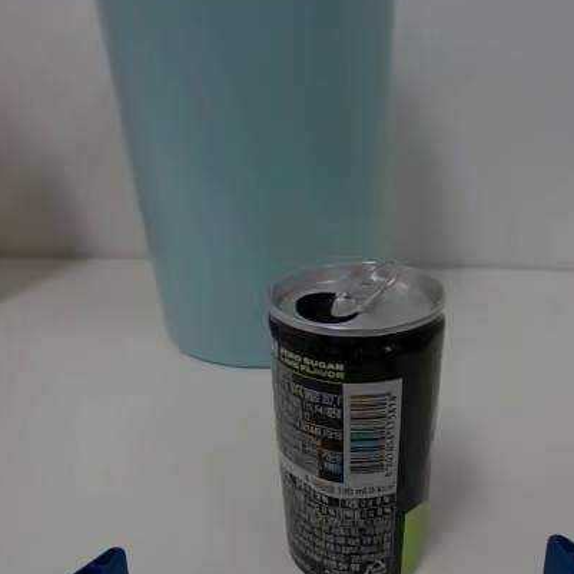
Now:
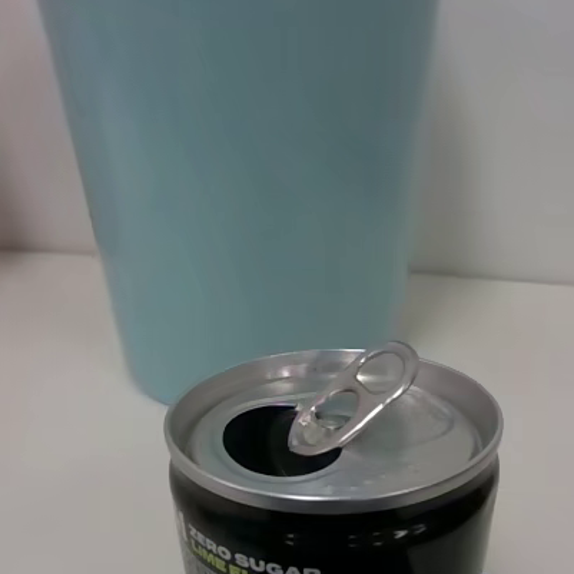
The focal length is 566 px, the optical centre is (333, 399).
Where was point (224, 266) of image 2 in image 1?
[237, 238]
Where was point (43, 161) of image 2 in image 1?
[98, 182]
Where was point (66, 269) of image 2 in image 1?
[116, 269]
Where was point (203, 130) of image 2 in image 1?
[221, 140]
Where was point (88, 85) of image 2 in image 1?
[142, 114]
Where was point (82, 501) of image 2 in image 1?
[135, 413]
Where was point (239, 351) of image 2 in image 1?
[250, 304]
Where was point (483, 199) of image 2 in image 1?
[455, 199]
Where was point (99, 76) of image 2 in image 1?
[151, 107]
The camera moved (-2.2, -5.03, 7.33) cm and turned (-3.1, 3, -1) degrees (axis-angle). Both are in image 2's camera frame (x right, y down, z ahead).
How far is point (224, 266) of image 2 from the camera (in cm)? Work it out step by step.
Same point in image 1: (237, 238)
Lens distortion: small
Corrected for the turn = (237, 238) rotated by (3.1, -3, 1) degrees = (207, 201)
Disparity in y = 201 - 266 = -65 px
Pixels from centre = 201 - 399 = -198 px
Depth = (focal length * move down - pixels from centre * move ahead) / disparity = (566 * (-5.03) - (-198) * 7.33) / (-65) = (-2846.98 - (-1451.34)) / (-65) = -1395.64 / (-65) = 21.5 cm
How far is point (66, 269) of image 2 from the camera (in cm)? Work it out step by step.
Same point in image 1: (116, 269)
Lens distortion: small
Corrected for the turn = (116, 269) rotated by (3.1, -3, 1) degrees = (81, 229)
Disparity in y = 229 - 269 = -40 px
Pixels from centre = 229 - 399 = -170 px
Depth = (focal length * move down - pixels from centre * move ahead) / disparity = (566 * (-5.03) - (-170) * 7.33) / (-40) = (-2846.98 - (-1246.1)) / (-40) = -1600.88 / (-40) = 40.0 cm
